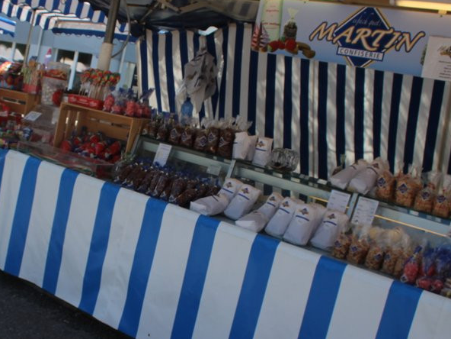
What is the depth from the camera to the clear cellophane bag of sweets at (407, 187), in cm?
394.9
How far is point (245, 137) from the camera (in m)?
4.594
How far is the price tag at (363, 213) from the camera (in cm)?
402.3
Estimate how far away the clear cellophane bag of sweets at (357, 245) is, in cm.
365.2
